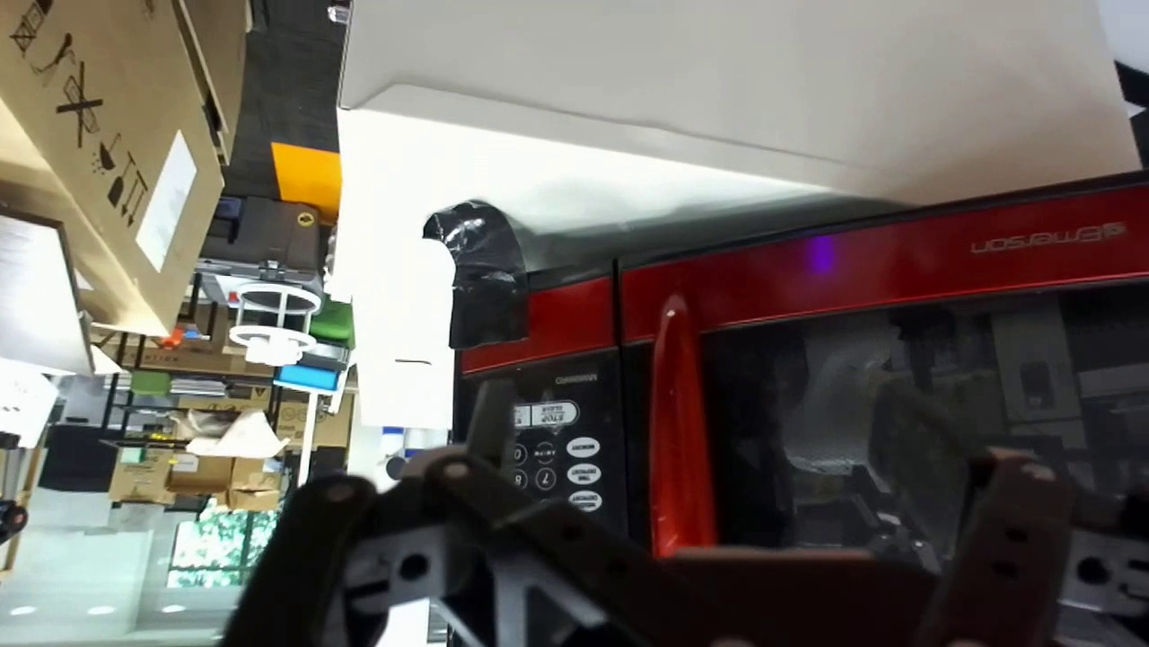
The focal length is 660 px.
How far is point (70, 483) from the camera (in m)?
3.630
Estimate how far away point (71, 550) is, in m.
4.319
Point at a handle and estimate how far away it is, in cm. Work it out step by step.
Pixel: (679, 431)
Endpoints: (649, 426), (706, 422)
Span in pixels = √((706 - 649)² + (426 - 422)²) = 57 px
Actual span ≈ 2.5 cm
Distance = focal length × actual span / span in pixels = 660 × 2.5 / 57 = 28.9 cm
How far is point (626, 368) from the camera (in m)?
0.328
